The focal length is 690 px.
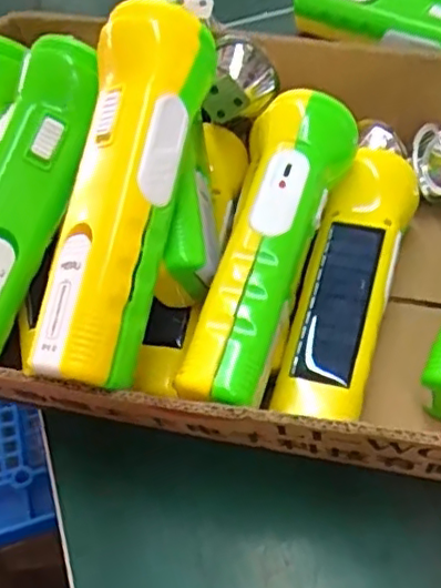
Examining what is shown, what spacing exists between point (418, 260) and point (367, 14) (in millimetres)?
194

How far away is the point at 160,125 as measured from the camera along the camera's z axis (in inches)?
11.62

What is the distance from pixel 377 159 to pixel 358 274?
7.4cm

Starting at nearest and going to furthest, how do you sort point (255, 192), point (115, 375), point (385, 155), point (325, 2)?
point (115, 375), point (255, 192), point (385, 155), point (325, 2)

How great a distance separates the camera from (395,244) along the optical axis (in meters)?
0.353

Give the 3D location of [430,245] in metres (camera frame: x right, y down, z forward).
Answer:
(0.124, -0.028, 0.402)

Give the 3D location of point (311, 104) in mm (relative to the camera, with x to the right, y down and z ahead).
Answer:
(44, -91, 335)

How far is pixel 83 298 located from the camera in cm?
27.7

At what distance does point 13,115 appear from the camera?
1.110 ft

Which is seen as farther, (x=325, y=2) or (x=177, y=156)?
(x=325, y=2)

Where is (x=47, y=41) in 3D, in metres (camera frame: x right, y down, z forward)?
(-0.083, -0.120, 0.343)

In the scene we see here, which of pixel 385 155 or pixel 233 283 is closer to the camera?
pixel 233 283

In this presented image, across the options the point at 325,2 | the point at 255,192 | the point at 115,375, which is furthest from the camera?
the point at 325,2

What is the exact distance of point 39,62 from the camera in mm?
342

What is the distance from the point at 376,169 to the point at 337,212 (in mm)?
34

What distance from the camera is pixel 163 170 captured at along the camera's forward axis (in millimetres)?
294

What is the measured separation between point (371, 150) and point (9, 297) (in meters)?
0.204

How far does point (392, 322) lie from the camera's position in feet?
1.209

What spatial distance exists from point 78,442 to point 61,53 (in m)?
0.185

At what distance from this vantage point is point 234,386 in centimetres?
27.8

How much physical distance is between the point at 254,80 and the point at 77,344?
0.176 meters

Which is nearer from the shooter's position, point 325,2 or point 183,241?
point 183,241

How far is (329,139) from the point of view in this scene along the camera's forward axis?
1.096ft
